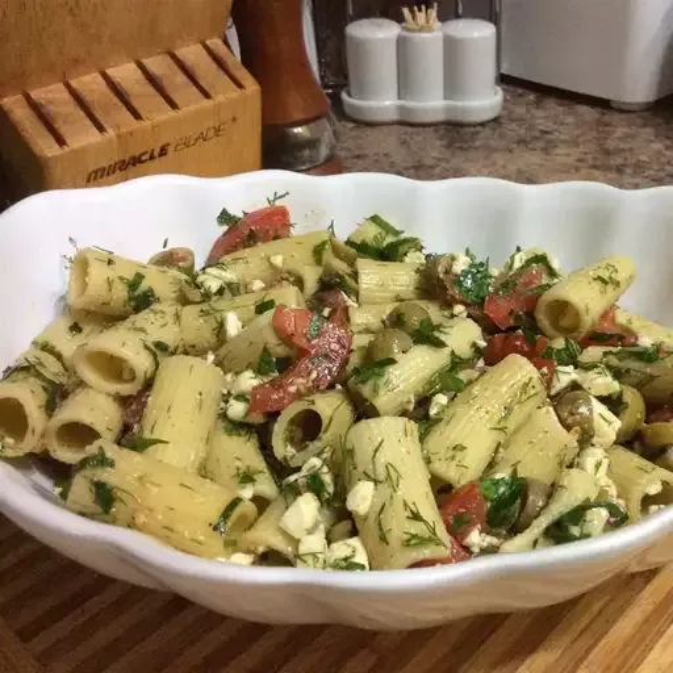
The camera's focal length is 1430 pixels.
Question: Compute the real length of the pasta tube at [159, 501]. Use inches. Roughly is fine.
Answer: 2 inches

Question: What's the distance between the green olive at [631, 413] and the chopped parsley at [577, 519]? Use inches. Roughly is fine.
Answer: 2 inches

Question: Does the green olive at [631, 413] measure less than 1 inch from side to side?
Answer: yes

